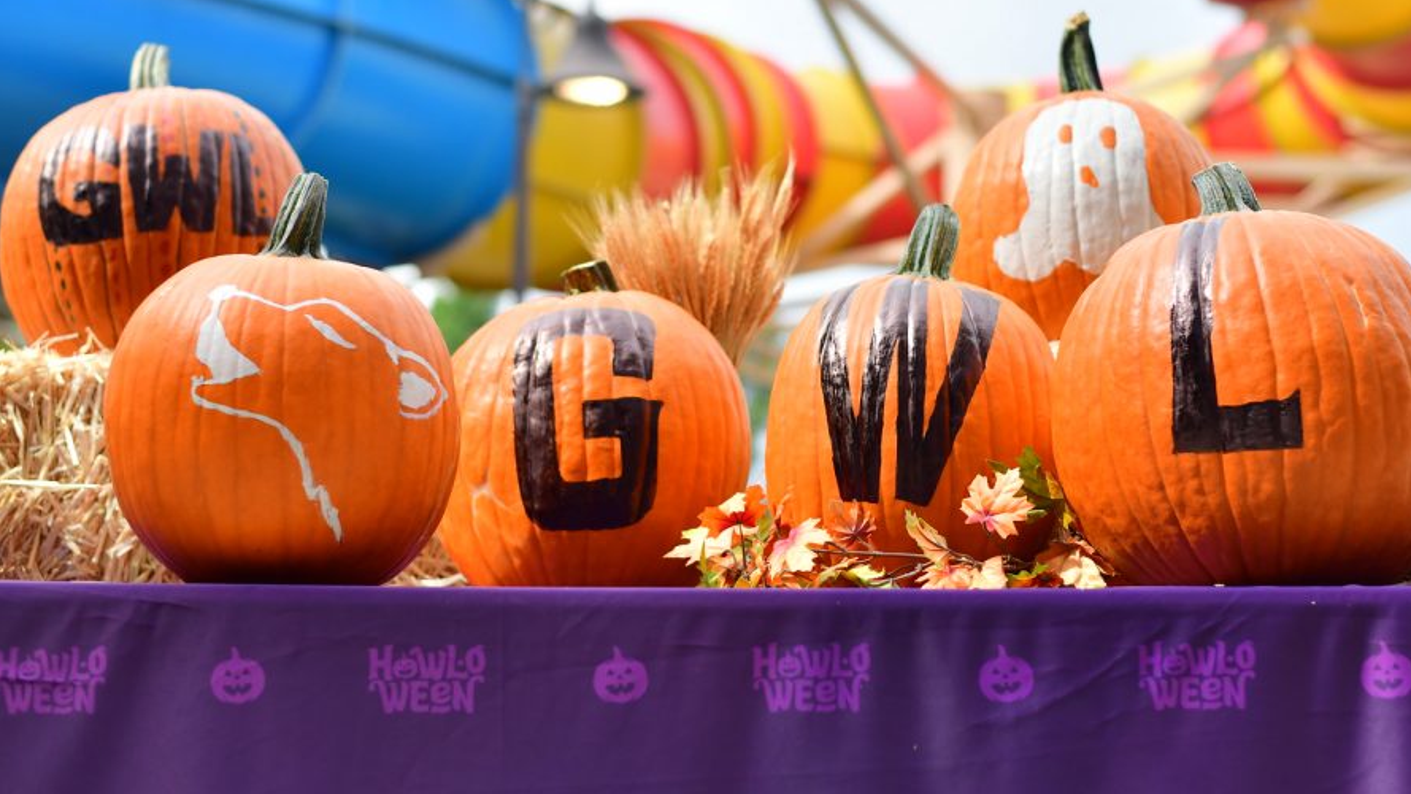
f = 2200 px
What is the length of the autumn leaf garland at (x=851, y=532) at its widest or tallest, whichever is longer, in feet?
1.0 feet.
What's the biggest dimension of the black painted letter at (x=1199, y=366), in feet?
0.5 feet.
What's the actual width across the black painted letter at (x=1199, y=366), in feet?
0.3 feet.
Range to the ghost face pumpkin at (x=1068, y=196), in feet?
6.1 feet.
